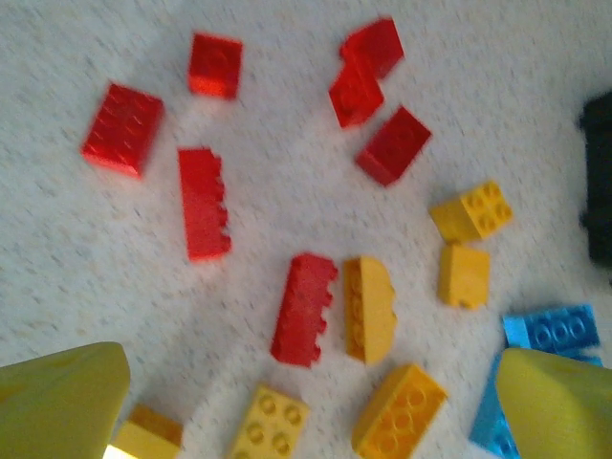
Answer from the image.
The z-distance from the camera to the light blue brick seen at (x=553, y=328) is 26.2 centimeters.
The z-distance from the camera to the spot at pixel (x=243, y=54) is 26.1 centimeters.
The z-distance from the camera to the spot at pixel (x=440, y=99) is 29.8 centimeters.
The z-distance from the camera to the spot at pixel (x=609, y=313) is 30.6 centimeters.
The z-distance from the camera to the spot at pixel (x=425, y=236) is 27.4 centimeters.
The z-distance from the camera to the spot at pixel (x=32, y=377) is 7.2 centimeters.
